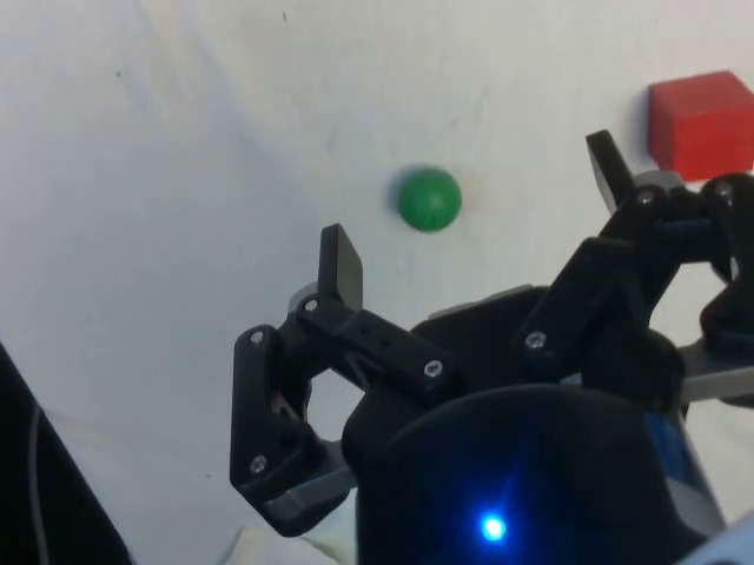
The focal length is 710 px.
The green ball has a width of 4 cm.
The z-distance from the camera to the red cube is 42 cm.
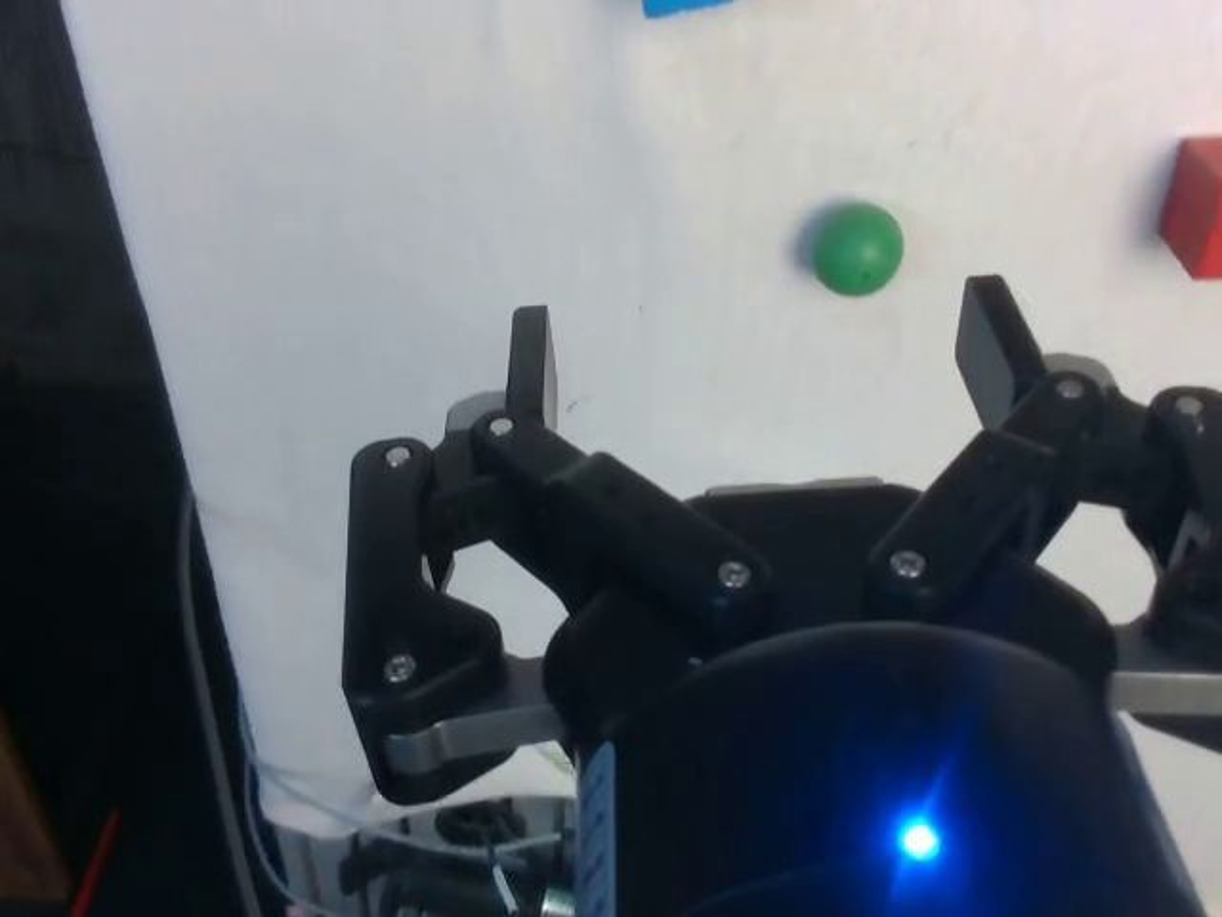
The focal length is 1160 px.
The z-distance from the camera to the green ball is 54 cm.
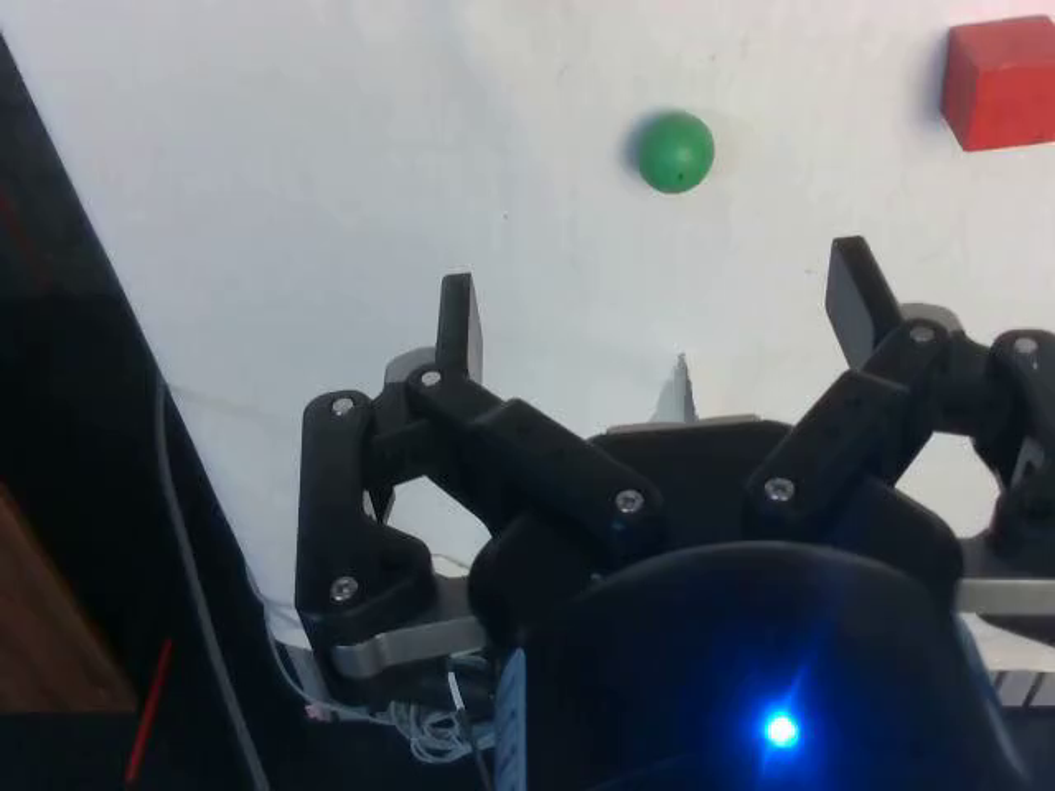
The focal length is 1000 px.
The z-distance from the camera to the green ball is 55 cm.
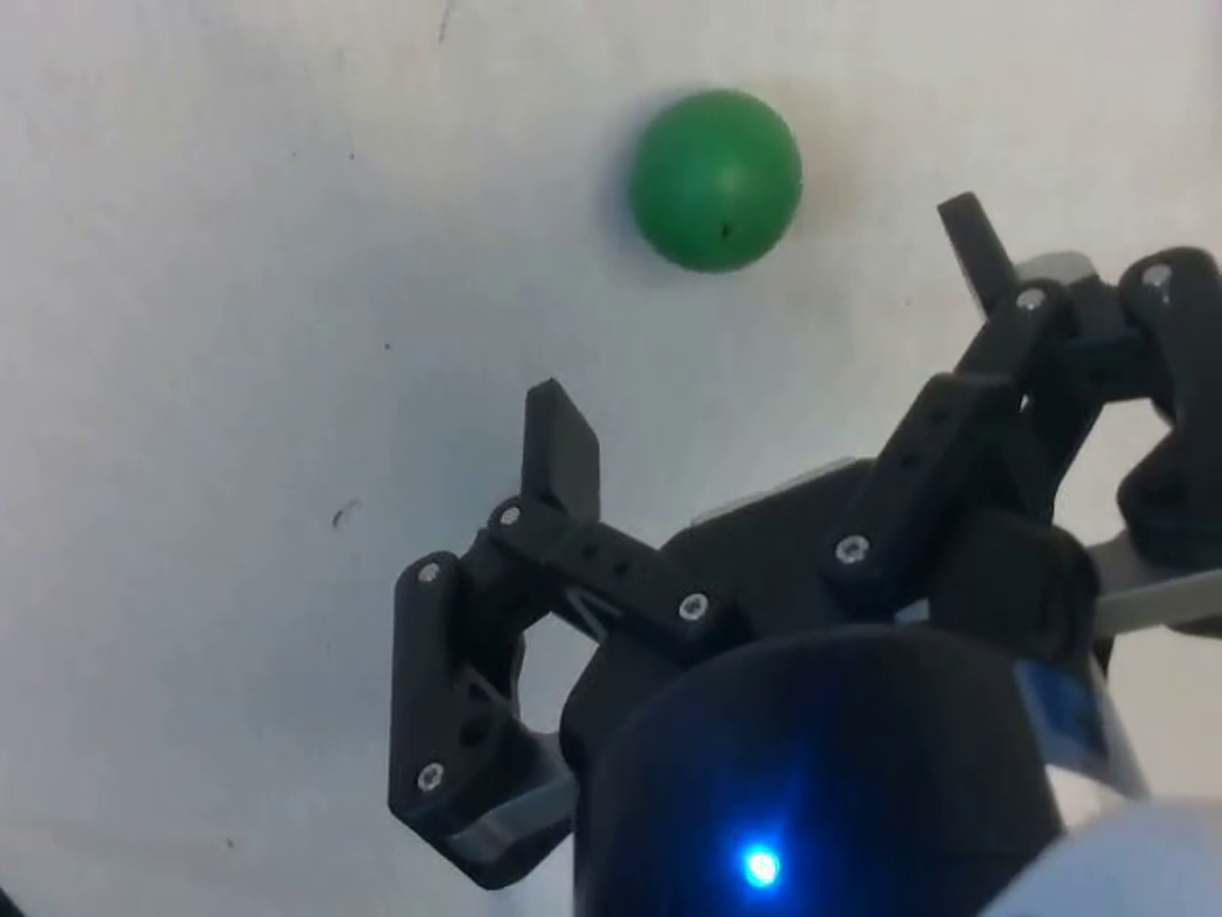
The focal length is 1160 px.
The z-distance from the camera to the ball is 28 cm.
